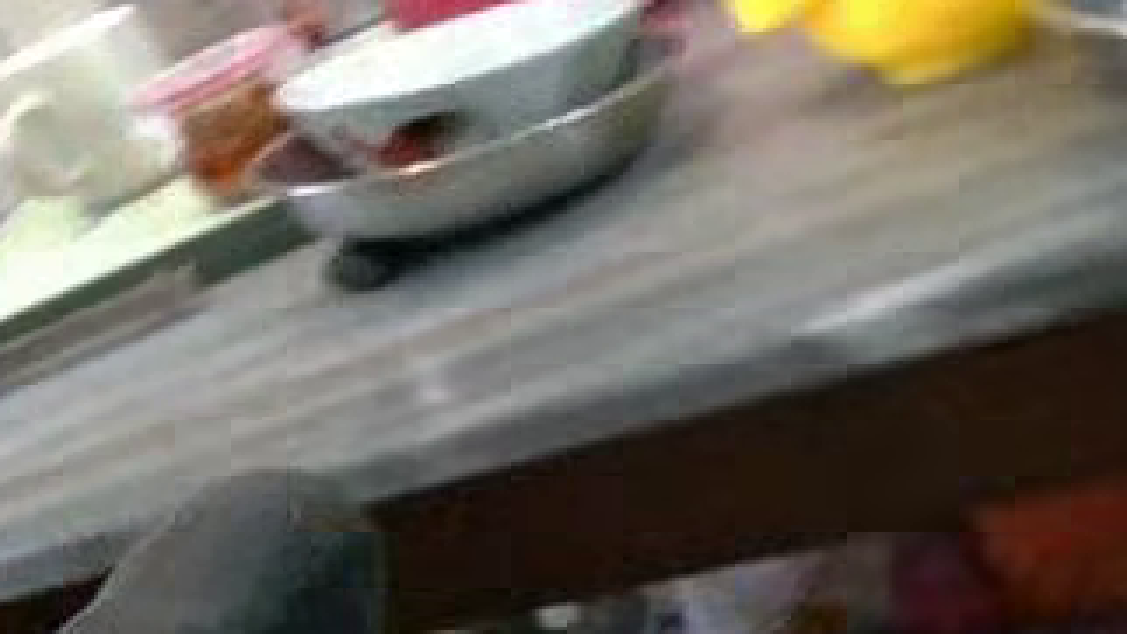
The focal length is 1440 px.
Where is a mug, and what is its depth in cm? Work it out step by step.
Position in the image: (71, 134)
Edges: (47, 39), (116, 200)
Size in pixels = √((116 - 47)² + (200 - 39)²) = 175 px
Physical size ≈ 8.6 cm
Distance = focal length × physical size / size in pixels = 1440 × 8.6 / 175 = 70.8 cm
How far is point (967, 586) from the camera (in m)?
1.056
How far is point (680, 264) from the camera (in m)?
0.450
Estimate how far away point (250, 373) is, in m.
0.523
